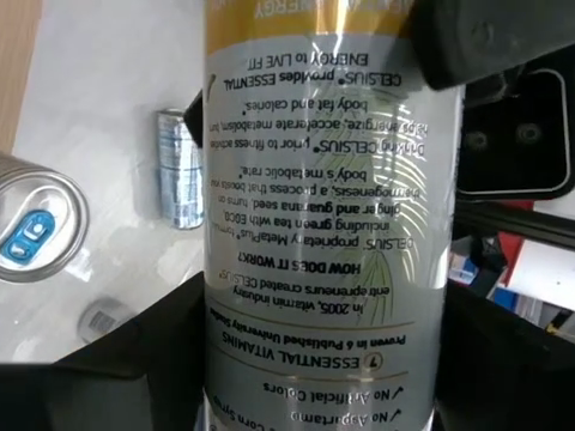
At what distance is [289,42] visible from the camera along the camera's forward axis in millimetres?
66

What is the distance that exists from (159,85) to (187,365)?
407 millimetres

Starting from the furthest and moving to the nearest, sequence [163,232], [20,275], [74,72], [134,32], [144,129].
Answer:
[163,232] > [144,129] > [134,32] > [74,72] > [20,275]

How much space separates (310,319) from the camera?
2.71 inches

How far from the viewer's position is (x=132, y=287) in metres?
0.47

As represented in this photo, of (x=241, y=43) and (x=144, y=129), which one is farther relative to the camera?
(x=144, y=129)

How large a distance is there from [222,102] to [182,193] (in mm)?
384

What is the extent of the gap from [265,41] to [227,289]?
0.152 feet

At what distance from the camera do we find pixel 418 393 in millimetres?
75

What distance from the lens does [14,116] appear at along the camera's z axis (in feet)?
0.88

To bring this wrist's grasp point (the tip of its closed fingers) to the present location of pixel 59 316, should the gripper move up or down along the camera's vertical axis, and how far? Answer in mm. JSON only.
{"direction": "down", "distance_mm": 86}

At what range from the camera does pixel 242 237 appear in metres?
0.07

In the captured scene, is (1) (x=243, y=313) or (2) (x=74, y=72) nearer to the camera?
(1) (x=243, y=313)

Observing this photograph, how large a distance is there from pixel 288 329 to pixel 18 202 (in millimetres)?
142

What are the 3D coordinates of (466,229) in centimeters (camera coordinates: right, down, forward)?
(25.1, 2.0, 55.6)

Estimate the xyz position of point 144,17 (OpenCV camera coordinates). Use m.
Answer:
(-0.144, -0.199, 0.381)

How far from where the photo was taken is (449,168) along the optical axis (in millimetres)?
76

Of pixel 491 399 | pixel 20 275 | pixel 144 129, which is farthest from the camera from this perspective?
pixel 144 129

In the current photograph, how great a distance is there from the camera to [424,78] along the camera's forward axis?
0.07 meters

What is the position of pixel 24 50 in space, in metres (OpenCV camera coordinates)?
(-0.184, -0.115, 0.261)

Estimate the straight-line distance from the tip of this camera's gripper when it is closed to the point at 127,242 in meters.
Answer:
0.39

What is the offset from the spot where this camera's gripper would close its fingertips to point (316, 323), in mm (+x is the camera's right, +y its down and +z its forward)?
(1, -1, -41)

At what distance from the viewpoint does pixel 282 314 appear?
2.75 inches

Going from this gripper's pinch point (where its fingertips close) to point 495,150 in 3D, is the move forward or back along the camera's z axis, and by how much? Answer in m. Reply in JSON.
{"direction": "forward", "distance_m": 0.046}

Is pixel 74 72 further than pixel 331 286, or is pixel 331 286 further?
pixel 74 72

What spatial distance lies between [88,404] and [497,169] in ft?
0.53

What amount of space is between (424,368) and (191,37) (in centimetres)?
45.7
